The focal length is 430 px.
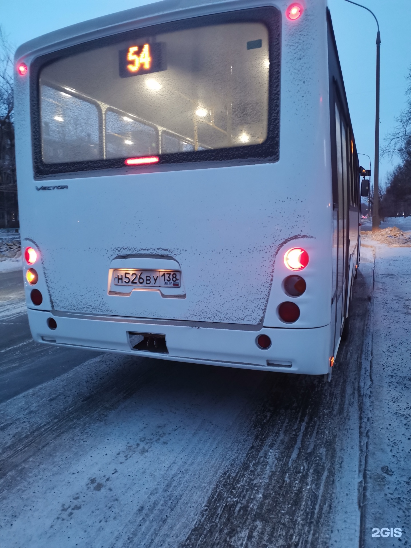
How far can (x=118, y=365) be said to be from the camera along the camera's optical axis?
4906 mm

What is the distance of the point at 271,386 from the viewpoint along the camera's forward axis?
425 centimetres

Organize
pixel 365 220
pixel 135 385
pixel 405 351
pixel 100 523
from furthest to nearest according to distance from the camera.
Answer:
pixel 365 220 > pixel 405 351 > pixel 135 385 > pixel 100 523

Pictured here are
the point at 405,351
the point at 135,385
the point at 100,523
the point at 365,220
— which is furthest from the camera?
the point at 365,220

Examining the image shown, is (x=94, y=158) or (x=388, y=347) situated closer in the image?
(x=94, y=158)

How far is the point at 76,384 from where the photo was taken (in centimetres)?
434

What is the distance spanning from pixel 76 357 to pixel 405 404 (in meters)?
3.58

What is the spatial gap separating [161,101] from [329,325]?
6.74ft

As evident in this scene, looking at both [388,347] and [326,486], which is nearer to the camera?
[326,486]

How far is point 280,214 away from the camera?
2.90m

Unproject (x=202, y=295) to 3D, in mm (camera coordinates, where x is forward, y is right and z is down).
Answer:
(3178, -22, 158)

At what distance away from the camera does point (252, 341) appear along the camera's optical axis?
308 centimetres

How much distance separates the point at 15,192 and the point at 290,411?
109ft

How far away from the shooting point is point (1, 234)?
33.6m

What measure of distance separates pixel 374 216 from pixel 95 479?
27304 mm

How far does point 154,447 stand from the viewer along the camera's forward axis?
3.16 m

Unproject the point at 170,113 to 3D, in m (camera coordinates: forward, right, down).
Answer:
(3.19, -0.26, -1.18)

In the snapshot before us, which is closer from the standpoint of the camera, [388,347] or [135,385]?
[135,385]

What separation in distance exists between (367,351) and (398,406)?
1.53 metres

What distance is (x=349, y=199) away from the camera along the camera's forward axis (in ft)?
16.7

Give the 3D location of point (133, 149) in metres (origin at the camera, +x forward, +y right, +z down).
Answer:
(3.35, -0.56, -0.96)

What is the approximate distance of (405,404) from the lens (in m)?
3.76

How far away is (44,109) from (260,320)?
253 cm
